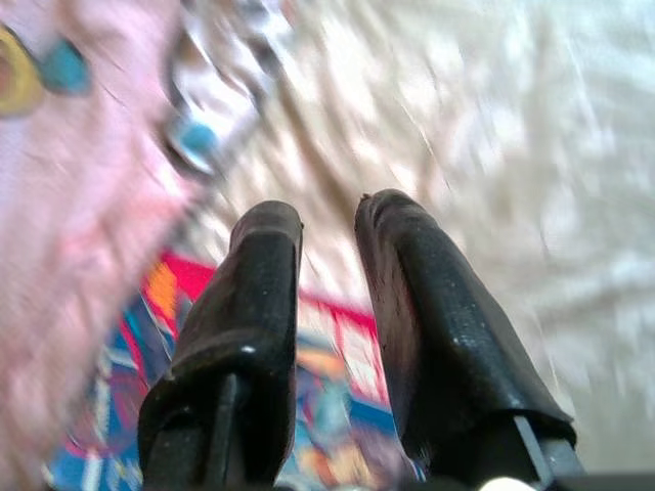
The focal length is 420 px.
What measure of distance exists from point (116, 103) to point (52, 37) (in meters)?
0.065

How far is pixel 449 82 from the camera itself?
12.63 inches

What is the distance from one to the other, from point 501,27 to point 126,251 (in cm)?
34.0

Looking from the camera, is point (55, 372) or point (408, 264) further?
point (55, 372)

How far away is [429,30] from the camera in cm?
33.3

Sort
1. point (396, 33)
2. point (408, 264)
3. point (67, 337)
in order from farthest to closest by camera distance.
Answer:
point (396, 33) > point (67, 337) > point (408, 264)

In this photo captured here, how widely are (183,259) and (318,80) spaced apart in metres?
0.170

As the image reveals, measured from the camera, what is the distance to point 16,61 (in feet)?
0.924

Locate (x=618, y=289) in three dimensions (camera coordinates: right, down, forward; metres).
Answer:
(0.207, 0.034, 0.282)

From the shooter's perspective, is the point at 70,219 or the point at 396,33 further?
the point at 396,33

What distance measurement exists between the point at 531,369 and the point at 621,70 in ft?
1.213

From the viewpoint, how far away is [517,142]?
0.309m

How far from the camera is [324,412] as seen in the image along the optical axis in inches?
10.25

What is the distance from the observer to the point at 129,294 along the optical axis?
0.266 meters

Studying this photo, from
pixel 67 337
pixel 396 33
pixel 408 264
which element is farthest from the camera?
pixel 396 33

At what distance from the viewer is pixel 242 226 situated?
0.083 metres

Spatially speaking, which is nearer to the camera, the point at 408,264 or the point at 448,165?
the point at 408,264

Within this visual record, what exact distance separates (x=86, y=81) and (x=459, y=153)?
0.275 metres

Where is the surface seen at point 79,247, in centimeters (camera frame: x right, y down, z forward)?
(-15.9, 0.4, 26.6)

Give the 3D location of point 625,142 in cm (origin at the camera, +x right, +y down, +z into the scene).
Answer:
(23.5, -7.7, 31.1)

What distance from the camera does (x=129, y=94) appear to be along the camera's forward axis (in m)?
0.290

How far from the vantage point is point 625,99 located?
12.62 inches

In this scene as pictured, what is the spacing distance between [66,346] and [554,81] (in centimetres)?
40.5
